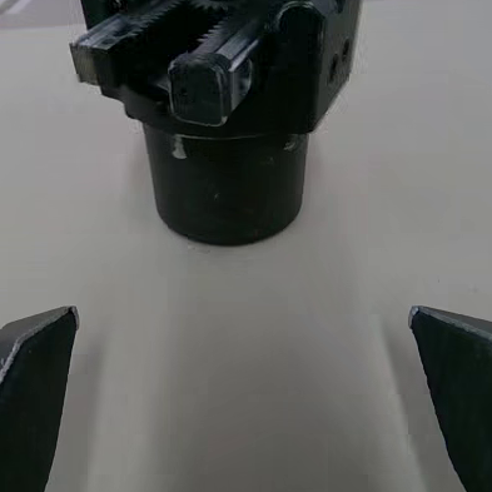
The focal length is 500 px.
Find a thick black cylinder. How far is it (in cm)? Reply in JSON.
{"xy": [228, 190], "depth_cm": 13.3}
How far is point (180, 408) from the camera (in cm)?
11.2
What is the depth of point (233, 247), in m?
0.146
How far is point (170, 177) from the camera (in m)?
0.136
